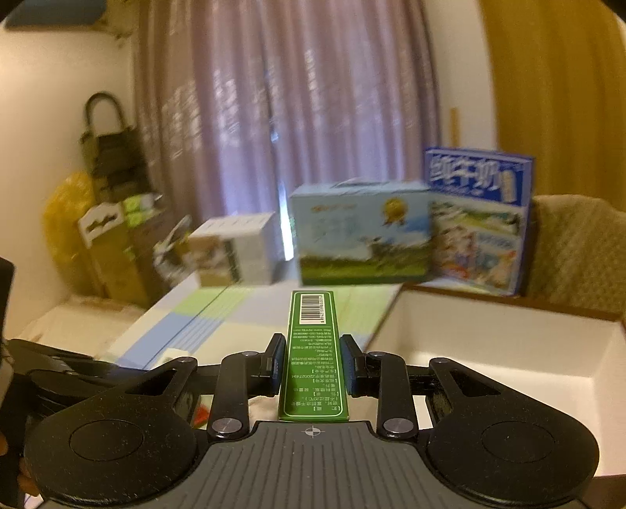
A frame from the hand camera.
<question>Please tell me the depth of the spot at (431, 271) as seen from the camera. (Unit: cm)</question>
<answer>63.8 centimetres.</answer>
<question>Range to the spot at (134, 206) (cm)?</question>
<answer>131.9 centimetres.</answer>
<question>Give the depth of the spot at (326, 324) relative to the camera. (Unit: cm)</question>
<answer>13.9 centimetres.</answer>
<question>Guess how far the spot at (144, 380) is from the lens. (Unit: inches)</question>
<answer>2.8 inches.</answer>
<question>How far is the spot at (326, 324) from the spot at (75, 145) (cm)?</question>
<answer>198.1 centimetres.</answer>
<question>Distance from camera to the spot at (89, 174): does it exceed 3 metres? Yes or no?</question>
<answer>No.</answer>
